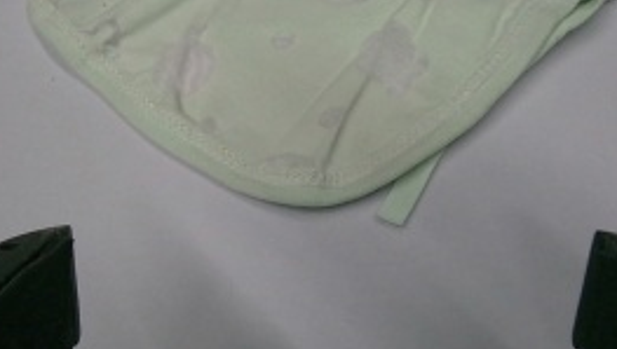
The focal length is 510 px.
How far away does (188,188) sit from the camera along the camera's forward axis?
0.148 metres

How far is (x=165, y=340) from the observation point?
0.405 ft

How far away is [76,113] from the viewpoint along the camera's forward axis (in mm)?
169

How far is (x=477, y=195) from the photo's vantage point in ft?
0.449

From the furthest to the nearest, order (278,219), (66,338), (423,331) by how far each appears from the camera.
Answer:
(278,219), (423,331), (66,338)

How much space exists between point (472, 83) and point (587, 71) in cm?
3.4

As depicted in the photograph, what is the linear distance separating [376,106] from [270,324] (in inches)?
2.78

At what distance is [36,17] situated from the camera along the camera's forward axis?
192 mm

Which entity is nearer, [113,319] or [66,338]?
[66,338]

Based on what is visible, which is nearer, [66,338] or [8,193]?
[66,338]

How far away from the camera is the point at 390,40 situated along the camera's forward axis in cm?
16.7

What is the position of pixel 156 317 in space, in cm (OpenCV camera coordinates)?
(-3.9, 3.7, 12.7)

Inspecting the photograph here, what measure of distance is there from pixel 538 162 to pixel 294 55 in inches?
3.18

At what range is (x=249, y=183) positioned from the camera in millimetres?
143

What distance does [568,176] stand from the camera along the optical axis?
0.137 m

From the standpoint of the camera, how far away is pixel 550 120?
14.7cm

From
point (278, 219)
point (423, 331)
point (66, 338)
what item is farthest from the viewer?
point (278, 219)

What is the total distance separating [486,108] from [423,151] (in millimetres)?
22

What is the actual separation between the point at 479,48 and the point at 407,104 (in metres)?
0.029

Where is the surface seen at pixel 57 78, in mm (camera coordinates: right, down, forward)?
(-91, -35, 180)

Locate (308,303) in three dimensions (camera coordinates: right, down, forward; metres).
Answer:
(0.000, 0.032, 0.125)

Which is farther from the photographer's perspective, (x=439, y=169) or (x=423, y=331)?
(x=439, y=169)

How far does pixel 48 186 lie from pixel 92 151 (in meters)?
0.017
